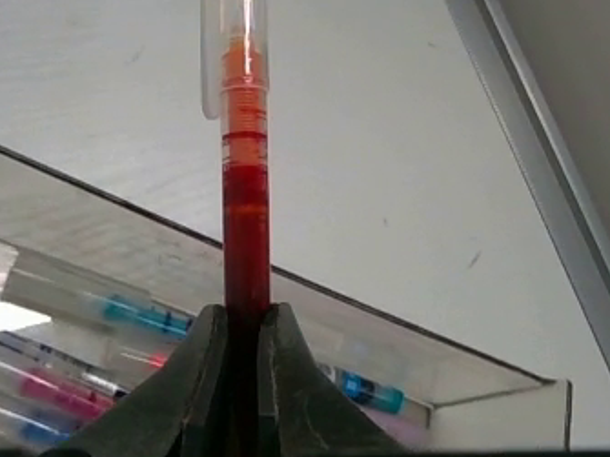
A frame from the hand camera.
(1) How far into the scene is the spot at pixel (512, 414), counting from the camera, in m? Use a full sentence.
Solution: The spot at pixel (512, 414) appears at a camera distance of 0.294 m.
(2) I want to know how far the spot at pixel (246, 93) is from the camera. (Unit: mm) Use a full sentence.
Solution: In this image, the depth of the spot at pixel (246, 93) is roughly 137 mm.
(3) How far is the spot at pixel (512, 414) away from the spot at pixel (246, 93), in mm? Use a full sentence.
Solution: The vector from the spot at pixel (512, 414) to the spot at pixel (246, 93) has a length of 210 mm.
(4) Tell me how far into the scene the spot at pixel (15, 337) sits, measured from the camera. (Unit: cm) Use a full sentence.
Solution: Seen from the camera, the spot at pixel (15, 337) lies at a depth of 21.0 cm.
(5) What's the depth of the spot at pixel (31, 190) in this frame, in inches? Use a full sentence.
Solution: Looking through the camera, the spot at pixel (31, 190) is about 8.9 in away.
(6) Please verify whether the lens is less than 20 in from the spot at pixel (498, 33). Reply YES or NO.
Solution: YES
